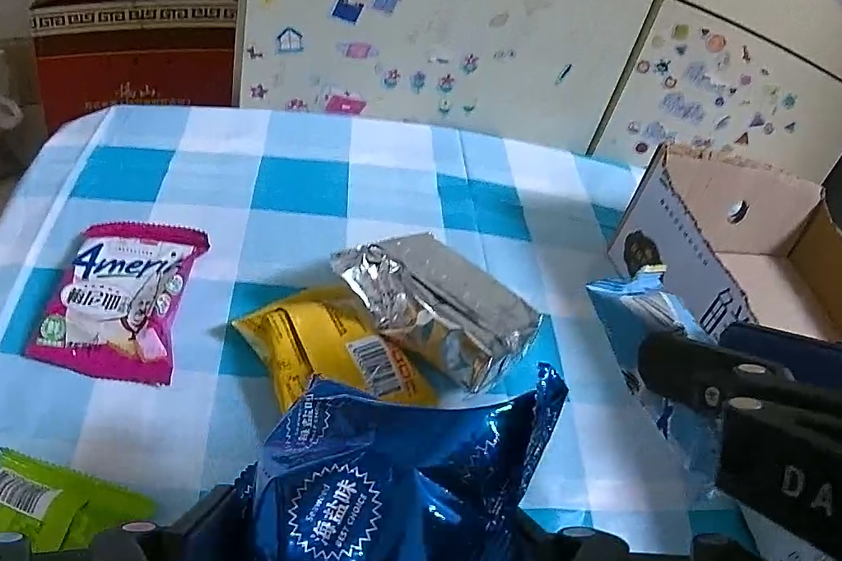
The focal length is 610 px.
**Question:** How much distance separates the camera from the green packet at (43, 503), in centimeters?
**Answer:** 20 centimeters

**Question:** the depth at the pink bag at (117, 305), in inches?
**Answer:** 10 inches

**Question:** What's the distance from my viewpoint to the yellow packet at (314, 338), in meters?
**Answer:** 0.26 meters

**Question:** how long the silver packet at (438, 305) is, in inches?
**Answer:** 3 inches

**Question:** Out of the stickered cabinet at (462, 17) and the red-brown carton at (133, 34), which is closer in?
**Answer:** The stickered cabinet

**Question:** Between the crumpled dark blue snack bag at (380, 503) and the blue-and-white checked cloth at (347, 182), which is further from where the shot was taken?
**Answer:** The blue-and-white checked cloth

